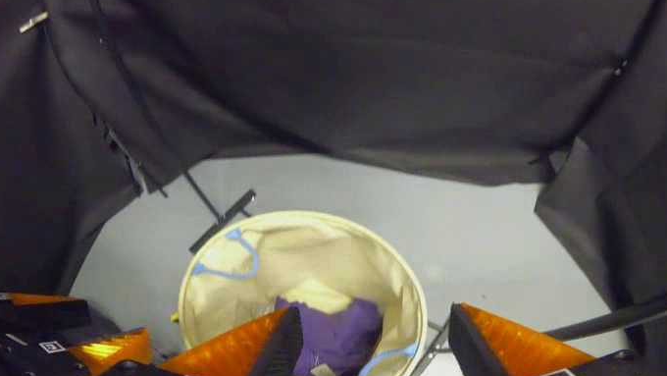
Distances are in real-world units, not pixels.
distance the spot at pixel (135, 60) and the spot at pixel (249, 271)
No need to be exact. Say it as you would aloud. thirty inches
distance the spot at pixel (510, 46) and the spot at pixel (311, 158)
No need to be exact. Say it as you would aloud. thirty inches
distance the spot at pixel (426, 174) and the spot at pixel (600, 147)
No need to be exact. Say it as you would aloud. twenty-three inches
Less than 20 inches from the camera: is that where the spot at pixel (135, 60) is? no
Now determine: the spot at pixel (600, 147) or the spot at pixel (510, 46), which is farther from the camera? the spot at pixel (600, 147)
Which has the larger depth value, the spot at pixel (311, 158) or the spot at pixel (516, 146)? the spot at pixel (311, 158)
